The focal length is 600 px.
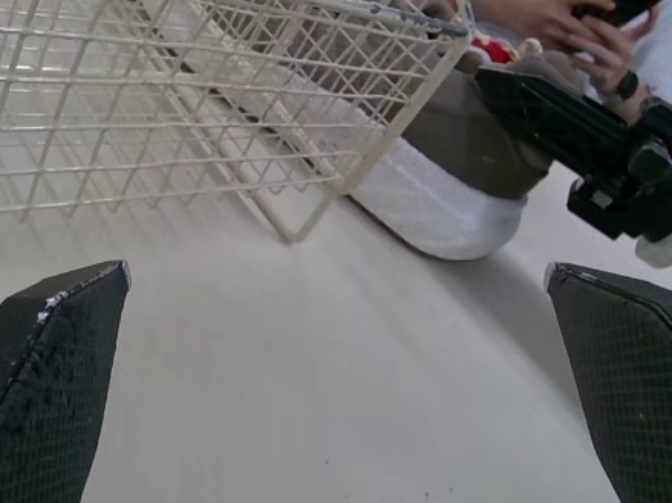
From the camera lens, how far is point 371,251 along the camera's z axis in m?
0.27

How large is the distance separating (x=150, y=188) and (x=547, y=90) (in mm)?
175

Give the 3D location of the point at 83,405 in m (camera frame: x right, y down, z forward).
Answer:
(-0.034, 0.021, 0.079)

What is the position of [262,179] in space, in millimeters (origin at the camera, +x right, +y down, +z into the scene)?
(-31, -31, 254)

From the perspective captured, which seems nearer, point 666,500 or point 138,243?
point 666,500

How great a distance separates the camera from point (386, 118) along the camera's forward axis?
0.26 meters

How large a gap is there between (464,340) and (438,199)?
0.239ft

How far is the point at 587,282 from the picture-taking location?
0.09 meters

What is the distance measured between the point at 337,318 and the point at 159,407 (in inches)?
3.26

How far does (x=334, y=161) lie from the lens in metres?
0.26

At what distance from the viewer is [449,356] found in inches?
9.62

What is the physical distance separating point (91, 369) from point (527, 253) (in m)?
0.30

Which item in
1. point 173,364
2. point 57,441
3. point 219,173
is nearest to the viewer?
point 57,441

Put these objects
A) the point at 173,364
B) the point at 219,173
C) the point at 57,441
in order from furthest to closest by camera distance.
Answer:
1. the point at 219,173
2. the point at 173,364
3. the point at 57,441

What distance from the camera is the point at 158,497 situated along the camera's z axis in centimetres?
14.2

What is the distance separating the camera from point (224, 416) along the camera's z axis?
0.17 m

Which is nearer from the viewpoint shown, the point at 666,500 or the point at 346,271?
the point at 666,500

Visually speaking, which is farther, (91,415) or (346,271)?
(346,271)

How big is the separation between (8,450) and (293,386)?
0.439ft

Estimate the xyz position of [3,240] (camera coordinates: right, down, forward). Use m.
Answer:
(-0.096, -0.003, 0.166)

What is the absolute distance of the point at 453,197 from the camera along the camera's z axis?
29.7cm

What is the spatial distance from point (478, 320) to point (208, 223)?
0.13 meters

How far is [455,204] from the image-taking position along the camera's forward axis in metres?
0.30
